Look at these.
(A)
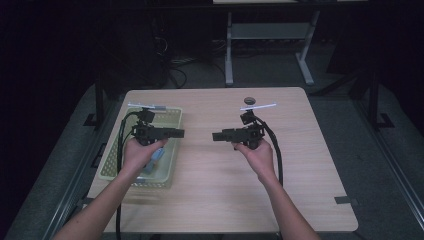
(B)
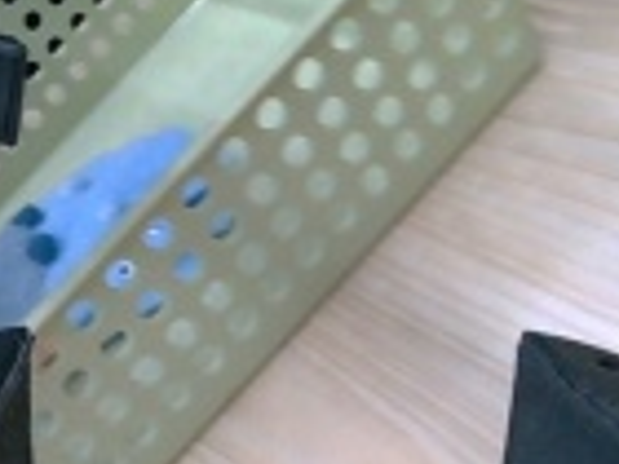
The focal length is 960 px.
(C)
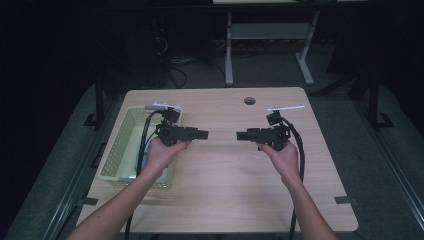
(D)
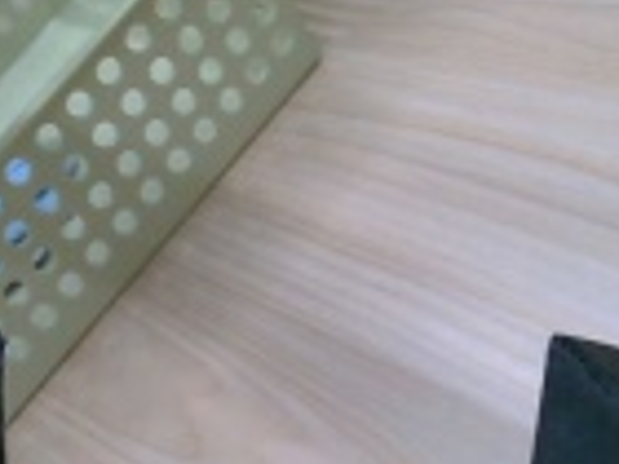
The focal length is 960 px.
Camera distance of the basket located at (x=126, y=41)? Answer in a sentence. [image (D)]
Its depth is about 31.9 cm.

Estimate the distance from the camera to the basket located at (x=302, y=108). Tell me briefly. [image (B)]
27.2 cm, roughly.

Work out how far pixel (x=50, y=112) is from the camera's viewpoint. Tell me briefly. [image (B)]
Close to 44.0 cm.

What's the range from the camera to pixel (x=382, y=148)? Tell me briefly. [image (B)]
30.0 cm.

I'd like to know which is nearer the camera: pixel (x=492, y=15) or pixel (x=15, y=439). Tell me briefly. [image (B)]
Should be pixel (x=15, y=439).

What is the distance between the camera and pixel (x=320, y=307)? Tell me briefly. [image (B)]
Maybe 31.2 cm.

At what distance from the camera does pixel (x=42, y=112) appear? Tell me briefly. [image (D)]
Looks like 30.1 cm.

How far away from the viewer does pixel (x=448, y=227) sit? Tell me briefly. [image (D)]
Around 30.8 cm.

